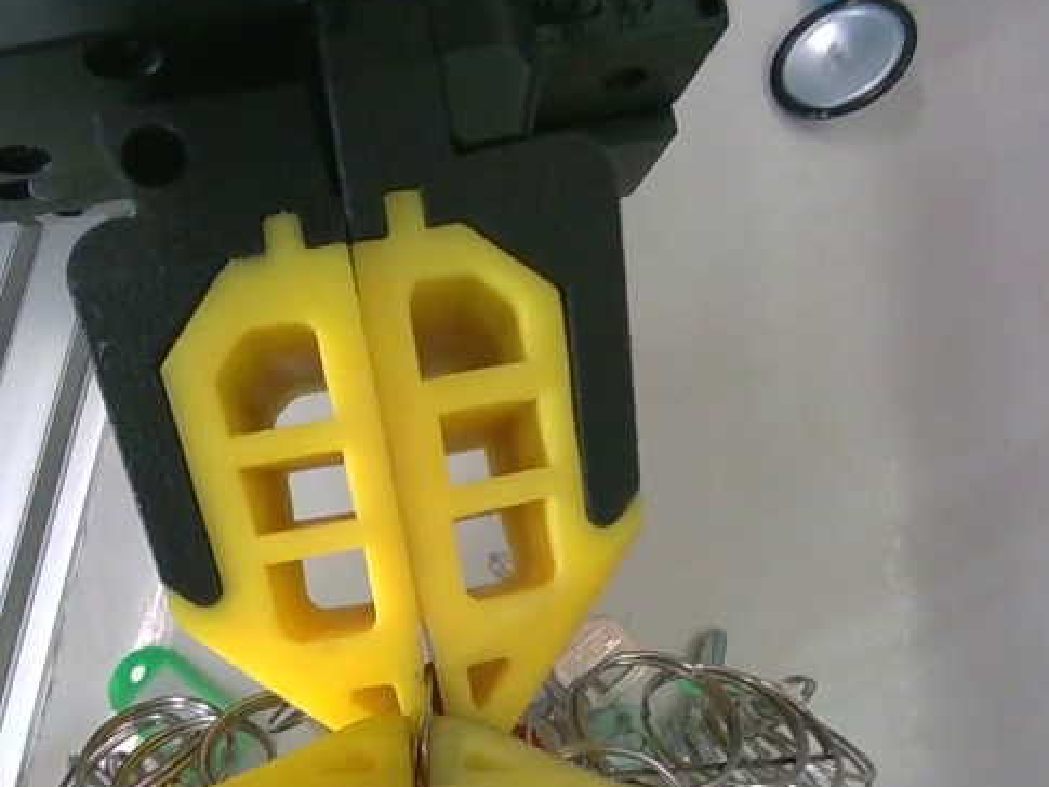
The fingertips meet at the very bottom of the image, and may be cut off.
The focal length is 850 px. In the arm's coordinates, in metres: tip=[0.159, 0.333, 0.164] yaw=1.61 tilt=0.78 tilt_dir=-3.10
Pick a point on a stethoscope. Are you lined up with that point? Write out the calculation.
Stethoscope: pixel (851, 50)
Going straight down, the gripper lands at: (419, 744)
Gap right in the picture ≈ 0.145 m
Gap up in the picture ≈ 0.224 m
Picture right, in the arm's axes = (cos(yaw), sin(yaw)) = (cos(1.61), sin(1.61)) = (-0.039, 0.999)
Picture up, in the arm's axes = (-sin(yaw), cos(yaw)) = (-0.999, -0.039)
Move = gap right × picture right + gap up × picture up = 0.145 × (-0.039, 0.999) + 0.224 × (-0.999, -0.039) = (-0.229, 0.136) m
Goal = tip + move = (0.159, 0.333) + (-0.229, 0.136) = (-0.070, 0.469) m
Distance to move = √((-0.229)² + 0.136²) = 0.266 m
Lined up (within 0.02 m)? 0.266 ≥ 0.02, so no
